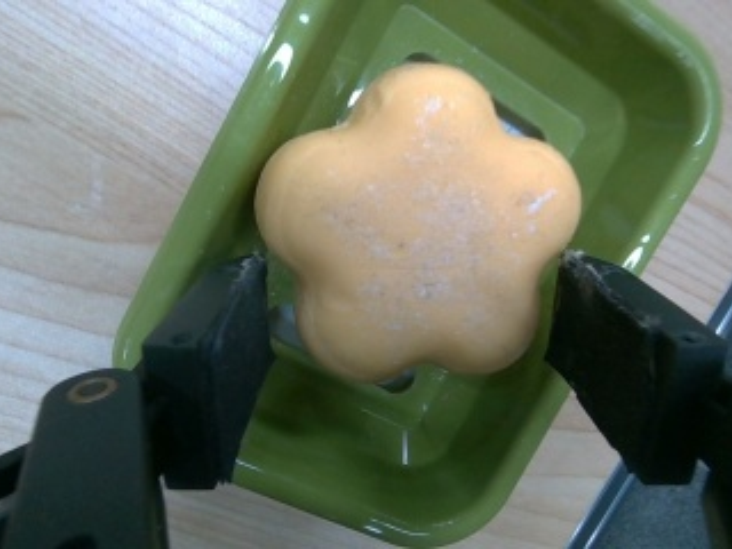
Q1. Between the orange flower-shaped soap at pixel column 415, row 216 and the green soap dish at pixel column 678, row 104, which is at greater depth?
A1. The green soap dish.

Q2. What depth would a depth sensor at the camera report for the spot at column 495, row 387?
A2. 12.8 centimetres.

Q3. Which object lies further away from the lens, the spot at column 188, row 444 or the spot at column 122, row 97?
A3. The spot at column 122, row 97.

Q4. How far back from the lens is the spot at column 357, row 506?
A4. 11.2 centimetres.

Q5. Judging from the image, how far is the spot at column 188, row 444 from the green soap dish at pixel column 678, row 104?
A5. 11.9 centimetres.

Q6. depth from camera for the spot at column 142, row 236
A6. 12.7 centimetres.

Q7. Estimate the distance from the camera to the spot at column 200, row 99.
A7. 12.3 centimetres.

